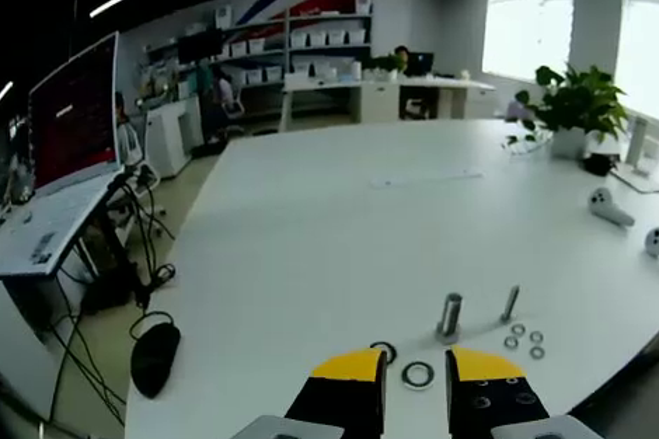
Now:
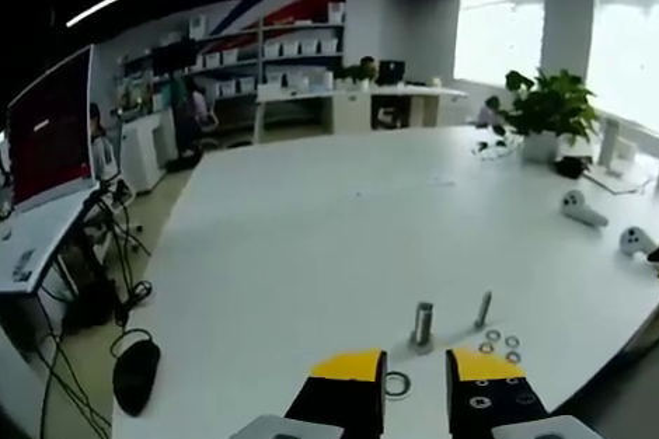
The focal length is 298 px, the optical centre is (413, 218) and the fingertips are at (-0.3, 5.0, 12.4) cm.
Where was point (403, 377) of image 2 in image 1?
[427, 367]
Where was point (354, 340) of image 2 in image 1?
[377, 331]
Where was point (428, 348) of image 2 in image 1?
[453, 339]
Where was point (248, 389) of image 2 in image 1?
[267, 375]
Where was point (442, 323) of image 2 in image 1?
[469, 315]
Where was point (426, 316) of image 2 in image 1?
[455, 307]
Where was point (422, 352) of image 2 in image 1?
[447, 343]
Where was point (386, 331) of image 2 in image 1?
[411, 323]
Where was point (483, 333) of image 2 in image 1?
[508, 326]
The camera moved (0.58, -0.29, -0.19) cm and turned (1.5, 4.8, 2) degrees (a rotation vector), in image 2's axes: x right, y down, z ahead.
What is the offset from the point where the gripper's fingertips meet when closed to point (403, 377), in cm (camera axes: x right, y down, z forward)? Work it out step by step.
In image 1: (427, 367)
Lens distortion: too large to triangulate
Estimated depth ≈ 29.7 cm
Right of the camera ≈ -1.1 cm
Down from the camera ≈ 17.6 cm
Offset = (right, down, depth) - fingertips = (-1.1, 17.6, 29.7) - (-0.3, 5.0, 12.4) = (-0.8, 12.6, 17.3) cm
Between the fingers? no
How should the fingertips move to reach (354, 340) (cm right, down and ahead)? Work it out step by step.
In image 1: (377, 331)
Lens distortion: small
Corrected for the turn = (377, 331) rotated by (-1.5, -4.8, -2) degrees = (355, 343)
Disparity in y = 343 - 340 = 3 px, too small to triangulate
Estimated depth ≈ 33.8 cm
Right of the camera ≈ -7.2 cm
Down from the camera ≈ 14.8 cm
Offset = (right, down, depth) - fingertips = (-7.2, 14.8, 33.8) - (-0.3, 5.0, 12.4) = (-6.9, 9.8, 21.4) cm
Between the fingers? no
